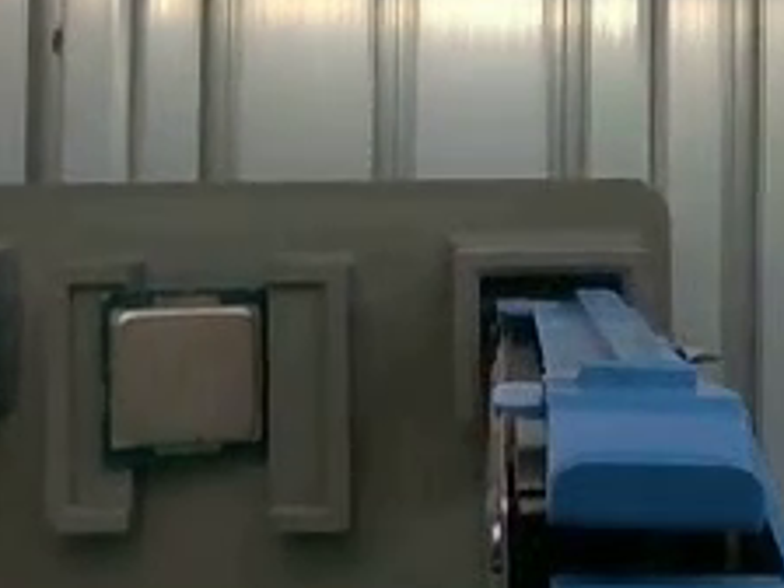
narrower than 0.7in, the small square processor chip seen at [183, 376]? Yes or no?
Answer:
no
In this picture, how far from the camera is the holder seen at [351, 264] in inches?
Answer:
12.0
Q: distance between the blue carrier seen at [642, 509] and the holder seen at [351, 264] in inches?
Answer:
7.8
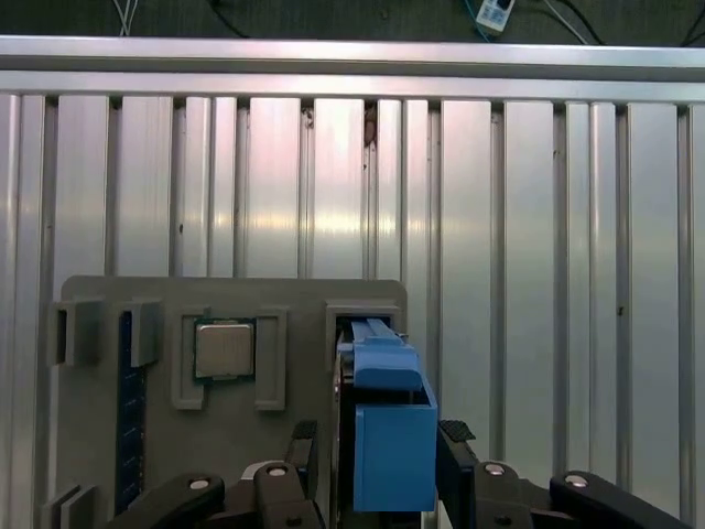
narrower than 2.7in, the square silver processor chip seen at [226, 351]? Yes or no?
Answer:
yes
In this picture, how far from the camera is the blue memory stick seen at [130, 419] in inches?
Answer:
9.5
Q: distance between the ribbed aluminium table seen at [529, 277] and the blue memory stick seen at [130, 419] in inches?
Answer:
9.8
